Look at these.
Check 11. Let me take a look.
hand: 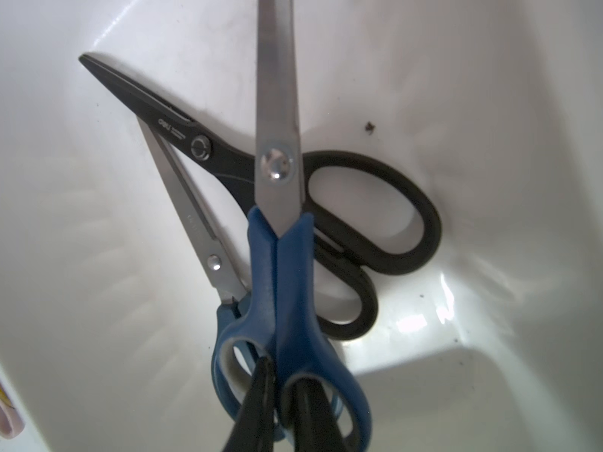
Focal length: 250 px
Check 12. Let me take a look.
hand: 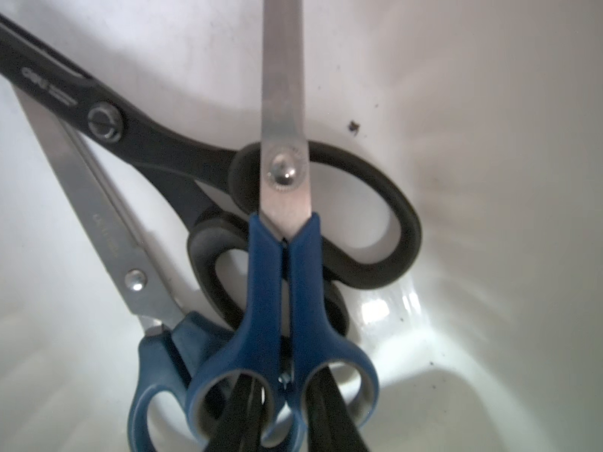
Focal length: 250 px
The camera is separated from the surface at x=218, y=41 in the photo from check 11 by 0.108 m.
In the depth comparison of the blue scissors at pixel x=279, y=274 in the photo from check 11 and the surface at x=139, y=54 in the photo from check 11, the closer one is the blue scissors at pixel x=279, y=274 in the photo from check 11.
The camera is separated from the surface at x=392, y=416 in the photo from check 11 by 0.129 m.
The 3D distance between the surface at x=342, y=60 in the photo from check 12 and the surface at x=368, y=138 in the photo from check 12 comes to 0.024 m.
